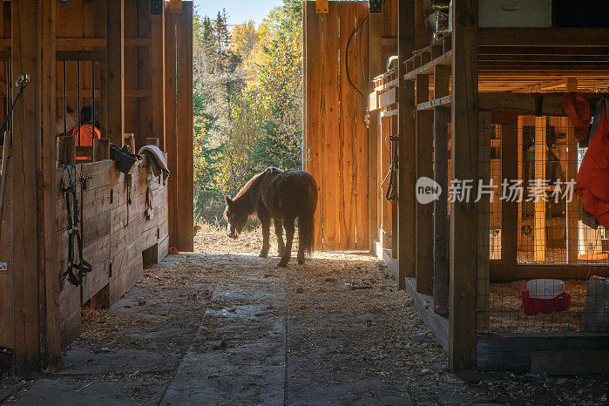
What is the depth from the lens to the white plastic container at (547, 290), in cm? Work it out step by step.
Edges: (526, 289), (563, 289)
True size parallel to the image plane: about 29.7 cm
Size in the image = 563 - 526 = 37 px
Focal length: about 680 px
Distance from the camera = focal length * true size / size in the image = 680 * 29.7 / 37 = 545.8 cm
